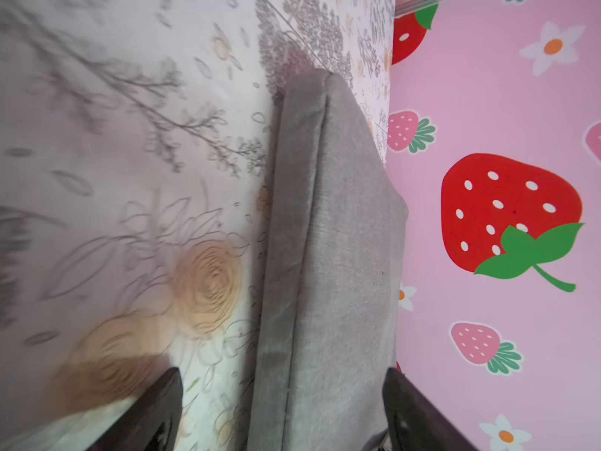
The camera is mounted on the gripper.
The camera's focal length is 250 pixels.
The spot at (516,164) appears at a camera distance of 398 millimetres.
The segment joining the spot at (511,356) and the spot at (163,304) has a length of 526 millimetres.
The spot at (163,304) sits 84 millimetres from the camera.
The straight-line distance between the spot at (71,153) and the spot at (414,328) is 535 millimetres.
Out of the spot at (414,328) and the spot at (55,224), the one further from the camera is the spot at (414,328).
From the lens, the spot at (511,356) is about 410 millimetres away.
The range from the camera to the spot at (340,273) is 144 millimetres.
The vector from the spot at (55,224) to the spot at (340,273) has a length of 122 millimetres.
